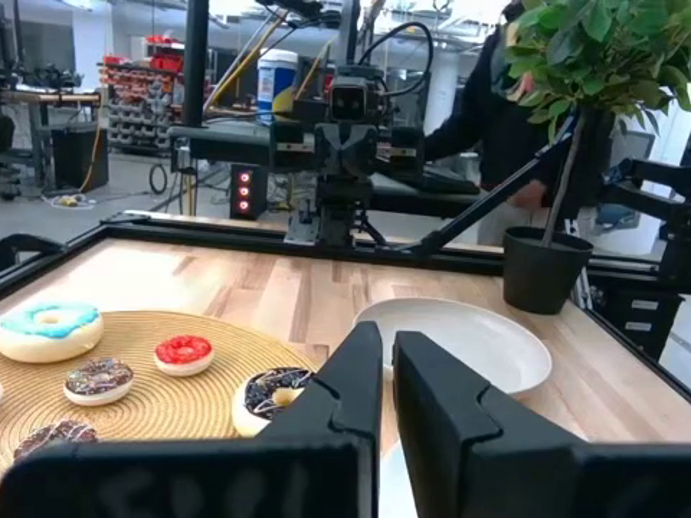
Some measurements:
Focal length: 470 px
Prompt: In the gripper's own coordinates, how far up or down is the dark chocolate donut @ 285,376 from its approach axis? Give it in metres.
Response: down: 0.159 m

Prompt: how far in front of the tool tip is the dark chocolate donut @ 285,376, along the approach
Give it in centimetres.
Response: about 22.6 cm

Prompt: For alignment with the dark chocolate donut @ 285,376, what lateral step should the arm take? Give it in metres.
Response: left: 0.062 m

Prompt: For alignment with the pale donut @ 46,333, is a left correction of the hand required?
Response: yes

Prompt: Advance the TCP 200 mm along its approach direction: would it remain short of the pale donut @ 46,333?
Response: yes

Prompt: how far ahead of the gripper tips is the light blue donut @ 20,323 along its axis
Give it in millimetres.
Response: about 286 mm

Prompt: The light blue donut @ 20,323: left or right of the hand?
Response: left

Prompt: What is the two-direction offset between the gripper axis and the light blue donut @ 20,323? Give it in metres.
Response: left: 0.316 m, down: 0.143 m

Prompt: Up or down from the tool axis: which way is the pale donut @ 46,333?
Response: down

